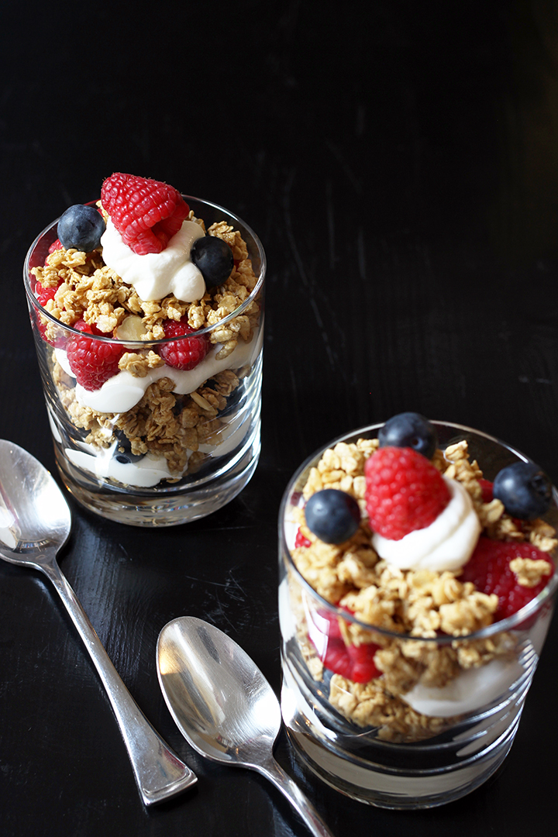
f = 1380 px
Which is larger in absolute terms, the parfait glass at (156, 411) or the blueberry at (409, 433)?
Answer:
parfait glass
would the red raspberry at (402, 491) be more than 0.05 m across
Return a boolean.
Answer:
False
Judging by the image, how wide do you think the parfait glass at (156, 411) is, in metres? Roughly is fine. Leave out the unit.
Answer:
0.08
